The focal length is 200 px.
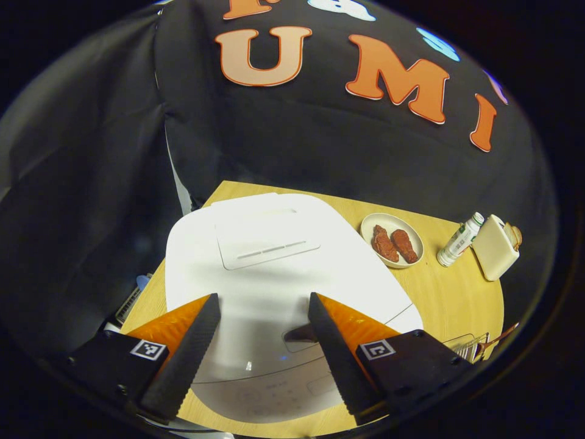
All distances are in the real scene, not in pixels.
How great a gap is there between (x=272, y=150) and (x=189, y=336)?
2.155ft

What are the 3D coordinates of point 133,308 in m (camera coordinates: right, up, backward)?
(-0.311, -0.207, -0.255)

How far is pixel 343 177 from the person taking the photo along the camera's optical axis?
661mm

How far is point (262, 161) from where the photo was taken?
67.2 centimetres

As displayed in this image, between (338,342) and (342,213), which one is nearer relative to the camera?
(338,342)

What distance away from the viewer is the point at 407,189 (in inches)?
25.37

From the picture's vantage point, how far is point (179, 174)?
778 mm

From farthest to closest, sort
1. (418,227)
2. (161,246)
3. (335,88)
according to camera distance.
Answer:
(161,246) → (418,227) → (335,88)

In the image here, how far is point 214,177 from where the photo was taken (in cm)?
77.9

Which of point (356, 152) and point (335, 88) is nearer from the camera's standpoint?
point (335, 88)

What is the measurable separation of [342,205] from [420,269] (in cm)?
33.2

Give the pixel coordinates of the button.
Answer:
(299,334)

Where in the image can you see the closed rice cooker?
(269, 268)

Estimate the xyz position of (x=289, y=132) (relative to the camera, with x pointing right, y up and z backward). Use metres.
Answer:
(0.001, 0.323, -0.580)

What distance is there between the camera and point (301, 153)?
62.6 cm

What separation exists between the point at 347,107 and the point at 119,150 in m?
0.761

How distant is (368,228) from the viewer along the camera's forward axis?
20.69 inches

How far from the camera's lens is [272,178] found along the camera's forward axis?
0.713 metres

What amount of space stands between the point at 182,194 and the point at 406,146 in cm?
99.0
